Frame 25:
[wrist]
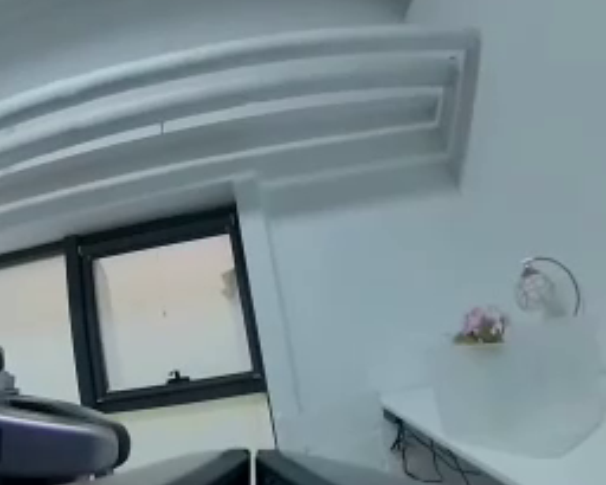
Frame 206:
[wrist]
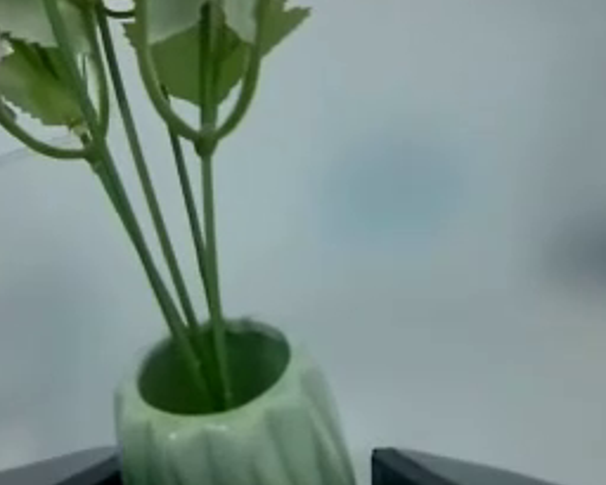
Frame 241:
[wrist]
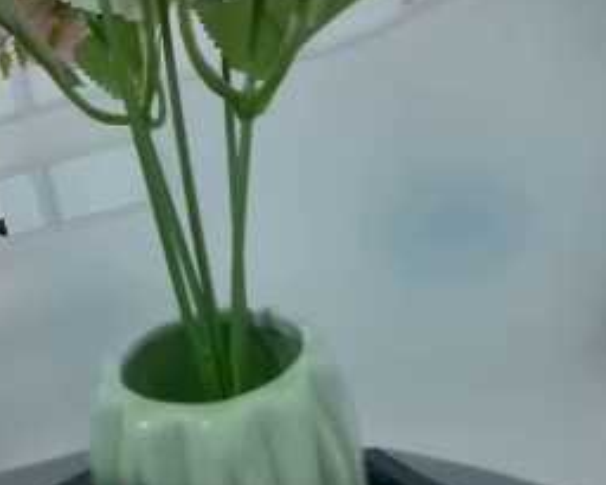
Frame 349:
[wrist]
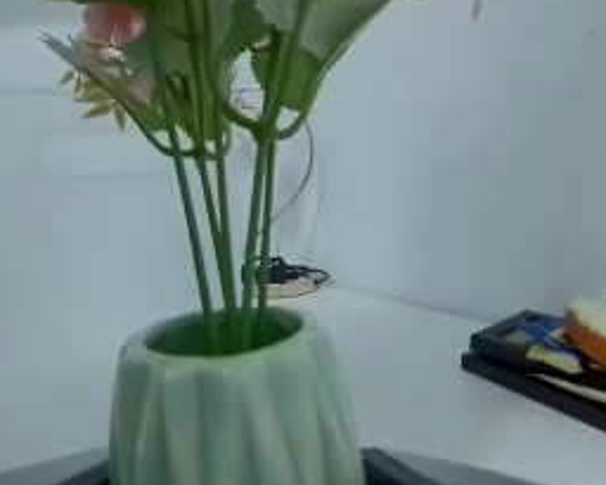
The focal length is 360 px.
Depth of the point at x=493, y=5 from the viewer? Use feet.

Around 1.2 feet

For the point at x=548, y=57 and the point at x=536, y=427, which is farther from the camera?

The point at x=548, y=57

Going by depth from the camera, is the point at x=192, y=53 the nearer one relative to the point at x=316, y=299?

Yes

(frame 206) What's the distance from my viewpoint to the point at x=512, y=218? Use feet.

Around 1.4 feet

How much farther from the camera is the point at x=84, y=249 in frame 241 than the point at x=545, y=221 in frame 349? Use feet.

0.5 feet

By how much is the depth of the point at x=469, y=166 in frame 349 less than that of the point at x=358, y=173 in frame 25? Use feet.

4.0 feet

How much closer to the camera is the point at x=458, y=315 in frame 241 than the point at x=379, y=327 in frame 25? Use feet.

3.5 feet

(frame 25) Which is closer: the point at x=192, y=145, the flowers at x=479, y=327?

The flowers at x=479, y=327

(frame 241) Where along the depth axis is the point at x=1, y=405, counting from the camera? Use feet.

Around 1.3 feet

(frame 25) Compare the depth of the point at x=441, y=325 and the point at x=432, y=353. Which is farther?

The point at x=441, y=325

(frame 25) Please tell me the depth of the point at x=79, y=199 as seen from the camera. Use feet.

Around 4.8 feet

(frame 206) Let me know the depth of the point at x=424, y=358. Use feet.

Around 1.2 feet

